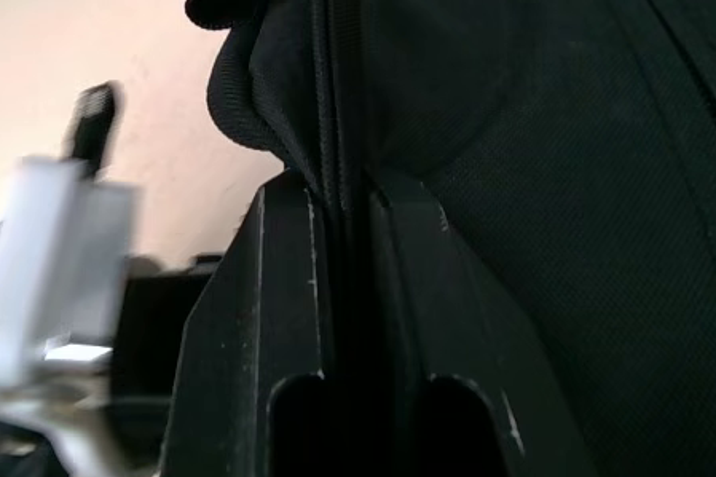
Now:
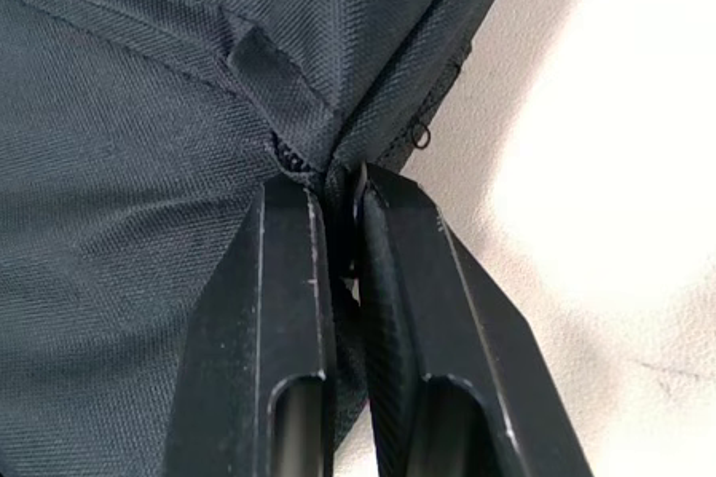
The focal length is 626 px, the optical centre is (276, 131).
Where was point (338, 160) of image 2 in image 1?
moved
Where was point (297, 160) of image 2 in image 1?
moved
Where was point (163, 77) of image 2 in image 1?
out of view
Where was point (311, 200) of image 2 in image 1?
on the gripper
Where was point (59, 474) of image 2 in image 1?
out of view
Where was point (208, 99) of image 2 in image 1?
out of view
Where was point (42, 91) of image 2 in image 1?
out of view
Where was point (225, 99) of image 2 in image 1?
out of view
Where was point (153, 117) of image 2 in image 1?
out of view
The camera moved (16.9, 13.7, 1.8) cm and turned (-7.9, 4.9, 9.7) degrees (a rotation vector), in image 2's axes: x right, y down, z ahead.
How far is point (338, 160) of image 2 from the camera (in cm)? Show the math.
In image 1: it moved, so can't triangulate
Depth ≈ 9.0 cm
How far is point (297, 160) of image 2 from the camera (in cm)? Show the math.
In image 1: it moved, so can't triangulate
Depth ≈ 9.1 cm
